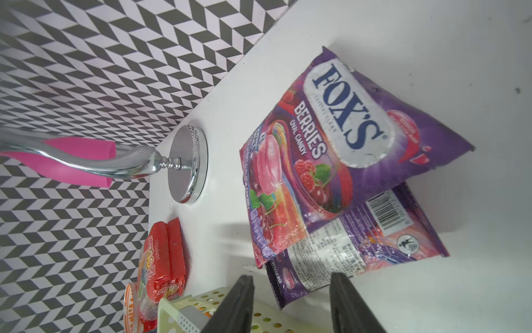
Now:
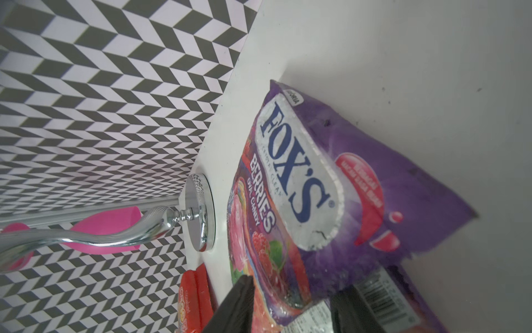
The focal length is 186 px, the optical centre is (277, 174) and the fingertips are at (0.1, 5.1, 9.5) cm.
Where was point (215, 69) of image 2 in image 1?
[245, 27]
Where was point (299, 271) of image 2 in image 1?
[346, 183]
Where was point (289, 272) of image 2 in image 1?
[335, 185]
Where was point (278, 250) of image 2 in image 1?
[326, 170]
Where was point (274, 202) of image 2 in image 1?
[327, 136]
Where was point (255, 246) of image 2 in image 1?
[298, 170]
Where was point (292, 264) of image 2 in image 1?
[339, 179]
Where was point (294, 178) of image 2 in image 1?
[352, 120]
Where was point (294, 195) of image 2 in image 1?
[350, 131]
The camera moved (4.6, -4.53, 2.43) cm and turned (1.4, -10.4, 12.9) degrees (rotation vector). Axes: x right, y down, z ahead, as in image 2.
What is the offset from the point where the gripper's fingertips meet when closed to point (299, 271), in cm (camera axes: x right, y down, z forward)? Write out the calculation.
In image 1: (346, 183)
Lens distortion: small
Without the rotation = (346, 183) rotated by (-1.4, 10.4, -12.9) degrees = (388, 167)
Disparity in y = 167 - 271 = -104 px
Pixels from centre = 167 - 174 = -7 px
Depth = (focal length * move down - pixels from centre * move ahead) / disparity = (186 * (-4.53) - (-7) * 2.43) / (-104) = (-842.58 - (-17.01)) / (-104) = -825.57 / (-104) = 7.9 cm
Right of the camera: about 0.9 cm
Down from the camera: about 3.9 cm
Offset = (right, down, depth) - fingertips = (0.9, 3.9, 7.9) - (0.1, 5.1, 9.5) = (0.8, -1.2, -1.6) cm
Is that point where the fingertips would close? maybe
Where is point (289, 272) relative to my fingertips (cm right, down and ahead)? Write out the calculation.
In image 1: (335, 185)
Lens distortion: small
Without the rotation = (335, 185) rotated by (-1.4, 10.4, -12.9) degrees = (376, 172)
Disparity in y = 172 - 272 = -100 px
Pixels from centre = 172 - 174 = -2 px
Depth = (focal length * move down - pixels from centre * move ahead) / disparity = (186 * (-4.53) - (-2) * 2.43) / (-100) = (-842.58 - (-4.86)) / (-100) = -837.72 / (-100) = 8.4 cm
Right of the camera: about 0.5 cm
Down from the camera: about 4.1 cm
Offset = (right, down, depth) - fingertips = (0.5, 4.1, 8.4) - (0.1, 5.1, 9.5) = (0.4, -1.0, -1.1) cm
Is that point where the fingertips would close? maybe
